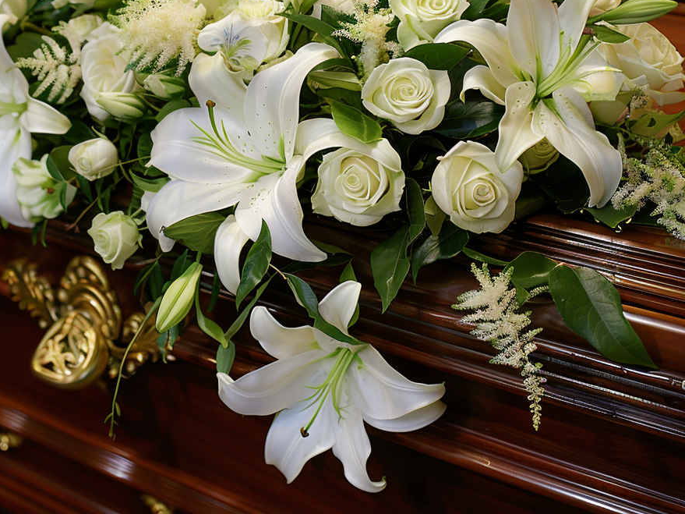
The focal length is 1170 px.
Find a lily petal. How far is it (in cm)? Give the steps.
Location: (580, 141)
Edges: (552, 93), (613, 193)
Size in pixels = √((613 − 552)² + (193 − 93)²) = 117 px
Actual size ≈ 8.0 cm
Depth = focal length × actual size / size in pixels = 1170 × 8.0 / 117 = 80.0 cm
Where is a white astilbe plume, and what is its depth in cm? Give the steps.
Location: (505, 329)
Edges: (473, 264), (540, 423)
Size in pixels = √((540 − 473)² + (423 − 264)²) = 173 px
Actual size ≈ 11.9 cm
Depth = focal length × actual size / size in pixels = 1170 × 11.9 / 173 = 80.5 cm
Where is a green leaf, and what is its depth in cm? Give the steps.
Location: (596, 313)
Edges: (556, 267), (653, 369)
Size in pixels = √((653 − 556)² + (369 − 267)²) = 141 px
Actual size ≈ 9.4 cm
Depth = focal length × actual size / size in pixels = 1170 × 9.4 / 141 = 78.0 cm
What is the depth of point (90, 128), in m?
1.033
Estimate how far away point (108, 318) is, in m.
1.078
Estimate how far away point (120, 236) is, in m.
0.928
